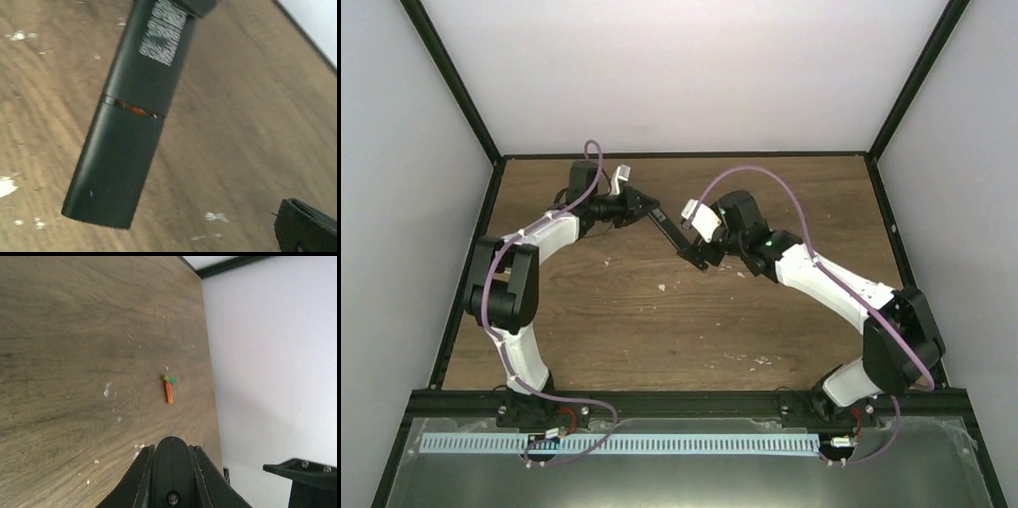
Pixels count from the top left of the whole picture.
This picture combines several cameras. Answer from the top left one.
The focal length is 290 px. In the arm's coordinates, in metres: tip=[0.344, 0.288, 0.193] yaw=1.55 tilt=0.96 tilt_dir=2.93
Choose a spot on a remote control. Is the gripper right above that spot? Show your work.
Remote control: pixel (137, 119)
Where the gripper would land: (83, 247)
Error right in the picture ≈ 0.009 m
Error up in the picture ≈ 0.055 m
Picture right, in the arm's axes = (cos(yaw), sin(yaw)) = (cos(1.55), sin(1.55)) = (0.021, 1.000)
Picture up, in the arm's axes = (-sin(yaw), cos(yaw)) = (-1.000, 0.021)
Move = error right × picture right + error up × picture up = 0.009 × (0.021, 1.000) + 0.055 × (-1.000, 0.021) = (-0.055, 0.010) m
Goal = tip + move = (0.344, 0.288) + (-0.055, 0.010) = (0.289, 0.298) m
Length of the move = √((-0.055)² + 0.010²) = 0.056 m
Lined up (within 0.02 m)? 0.056 ≥ 0.02, so no
